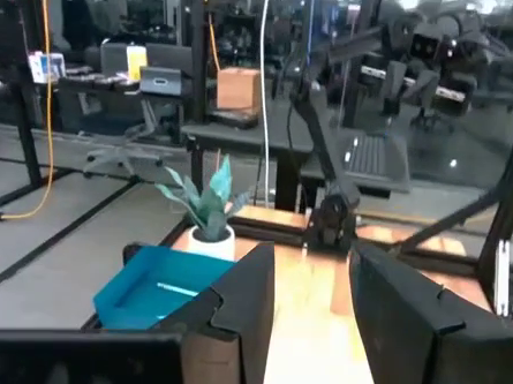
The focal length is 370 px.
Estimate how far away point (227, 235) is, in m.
0.82
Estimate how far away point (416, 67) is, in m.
0.60
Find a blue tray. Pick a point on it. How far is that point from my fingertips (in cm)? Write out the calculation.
Where the fingertips would meet: pixel (312, 264), depth ≈ 11.0 cm
Blue tray: pixel (165, 275), depth ≈ 78.0 cm
Forward = object depth - fingertip depth = 78.0 - 11.0 = 67.0 cm
Right of the fingertips ≈ -24.5 cm
Down from the fingertips ≈ 14.0 cm
Distance = √(forward² + right² + down²) = √(67.0² + (-24.5)² + 14.0²) = 72.7 cm
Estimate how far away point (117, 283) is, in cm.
67.9
